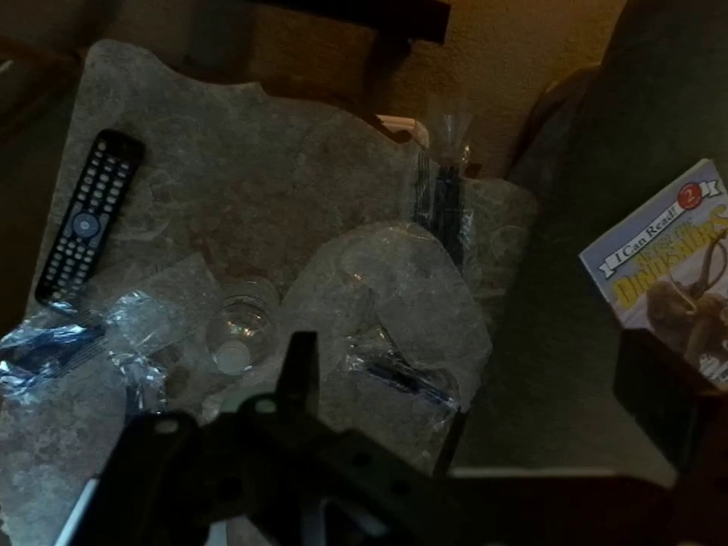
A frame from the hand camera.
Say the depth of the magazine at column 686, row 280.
Maybe 54.9 centimetres.

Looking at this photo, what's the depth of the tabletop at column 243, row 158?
62.5 centimetres from the camera.

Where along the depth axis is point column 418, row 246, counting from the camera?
64.3 centimetres or so.

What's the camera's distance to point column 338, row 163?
Roughly 63.7 centimetres.

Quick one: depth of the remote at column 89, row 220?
I'd estimate 59.5 centimetres.

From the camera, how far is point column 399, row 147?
64.1 centimetres from the camera.

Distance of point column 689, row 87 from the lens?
It's roughly 54.0 centimetres from the lens.

